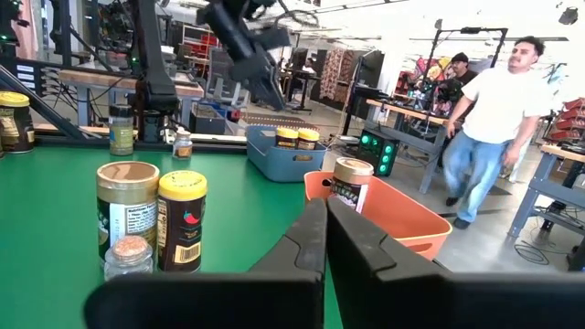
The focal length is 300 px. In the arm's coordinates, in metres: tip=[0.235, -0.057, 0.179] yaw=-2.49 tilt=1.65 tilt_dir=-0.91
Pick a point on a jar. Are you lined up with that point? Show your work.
Jar: at (129, 256)
Going straight down, the gripper lands: below the image
Offset right in the image: about -0.136 m
Offset up in the image: about 0.135 m
Image right, in the arm's axes = (cos(yaw), sin(yaw)) = (cos(-2.49), sin(-2.49)) = (-0.795, -0.606)
Image up, in the arm's axes = (-sin(yaw), cos(yaw)) = (0.606, -0.795)
Move = offset right * image right + offset up * image up = -0.136 * (-0.795, -0.606) + 0.135 * (0.606, -0.795) = (0.190, -0.025) m
Target = tip + move = (0.235, -0.057) + (0.190, -0.025) = (0.425, -0.082) m
Distance to move = sqrt(0.190^2 + (-0.025)^2) = 0.192 m
Lined up (within 0.02 m)? 0.192 >= 0.02, so no
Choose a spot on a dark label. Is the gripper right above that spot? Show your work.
Dark label: at (179, 213)
Going straight down, the gripper lands: below the image
Offset right in the image: about -0.107 m
Offset up in the image: about 0.177 m
Image right, in the arm's axes = (cos(yaw), sin(yaw)) = (cos(-2.49), sin(-2.49)) = (-0.795, -0.606)
Image up, in the arm's axes = (-sin(yaw), cos(yaw)) = (0.606, -0.795)
Move = offset right * image right + offset up * image up = -0.107 * (-0.795, -0.606) + 0.177 * (0.606, -0.795) = (0.192, -0.076) m
Target = tip + move = (0.235, -0.057) + (0.192, -0.076) = (0.427, -0.133) m
Distance to move = sqrt(0.192^2 + (-0.076)^2) = 0.206 m
Lined up (within 0.02 m)? 0.206 >= 0.02, so no
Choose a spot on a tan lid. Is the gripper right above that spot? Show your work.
Tan lid: at (126, 177)
Going straight down, the gripper lands: below the image
Offset right in the image: about -0.169 m
Offset up in the image: about 0.189 m
Image right, in the arm's axes = (cos(yaw), sin(yaw)) = (cos(-2.49), sin(-2.49)) = (-0.795, -0.606)
Image up, in the arm's axes = (-sin(yaw), cos(yaw)) = (0.606, -0.795)
Move = offset right * image right + offset up * image up = -0.169 * (-0.795, -0.606) + 0.189 * (0.606, -0.795) = (0.249, -0.048) m
Target = tip + move = (0.235, -0.057) + (0.249, -0.048) = (0.484, -0.105) m
Distance to move = sqrt(0.249^2 + (-0.048)^2) = 0.254 m
Lined up (within 0.02 m)? 0.254 >= 0.02, so no
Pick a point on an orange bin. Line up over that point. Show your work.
Orange bin: at (405, 218)
Going straight down, the gripper lands: below the image
Offset right in the image: about 0.194 m
Offset up in the image: about 0.317 m
Image right, in the arm's axes = (cos(yaw), sin(yaw)) = (cos(-2.49), sin(-2.49)) = (-0.795, -0.606)
Image up, in the arm's axes = (-sin(yaw), cos(yaw)) = (0.606, -0.795)
Move = offset right * image right + offset up * image up = 0.194 * (-0.795, -0.606) + 0.317 * (0.606, -0.795) = (0.038, -0.370) m
Target = tip + move = (0.235, -0.057) + (0.038, -0.370) = (0.273, -0.427) m
Distance to move = sqrt(0.038^2 + (-0.370)^2) = 0.372 m
Already lined up (within 0.02 m)? 0.372 >= 0.02, so no
